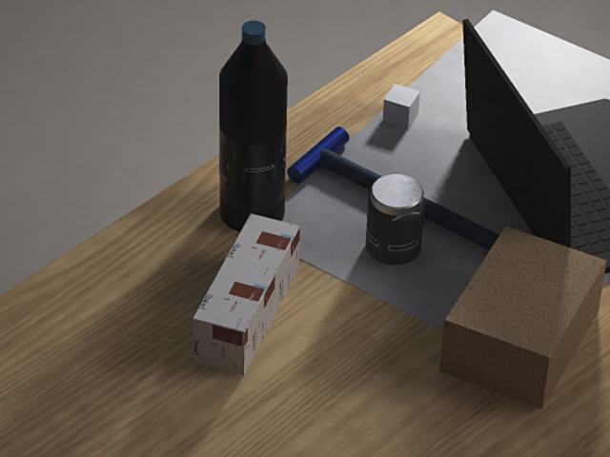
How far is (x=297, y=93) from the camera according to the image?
427.4cm

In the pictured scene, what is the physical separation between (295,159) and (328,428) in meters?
0.505

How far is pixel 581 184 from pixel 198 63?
154.5 cm

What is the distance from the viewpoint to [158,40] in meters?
4.392

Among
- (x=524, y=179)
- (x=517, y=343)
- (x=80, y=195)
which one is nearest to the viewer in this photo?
(x=517, y=343)

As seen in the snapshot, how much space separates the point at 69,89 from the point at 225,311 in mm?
1703

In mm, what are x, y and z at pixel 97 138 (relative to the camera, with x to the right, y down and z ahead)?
(-402, -175, 4158)

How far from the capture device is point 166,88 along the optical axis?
14.034ft

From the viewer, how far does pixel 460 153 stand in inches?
118.12

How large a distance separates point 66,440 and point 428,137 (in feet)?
2.434

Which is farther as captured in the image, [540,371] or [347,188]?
[347,188]

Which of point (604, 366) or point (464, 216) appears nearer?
point (604, 366)

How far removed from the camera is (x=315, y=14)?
14.661 ft

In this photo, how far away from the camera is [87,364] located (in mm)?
2684

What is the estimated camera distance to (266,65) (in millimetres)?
2706

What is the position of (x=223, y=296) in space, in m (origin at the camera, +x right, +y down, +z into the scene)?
(-0.101, 0.085, 2.668)

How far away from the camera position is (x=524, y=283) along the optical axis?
2.676 metres
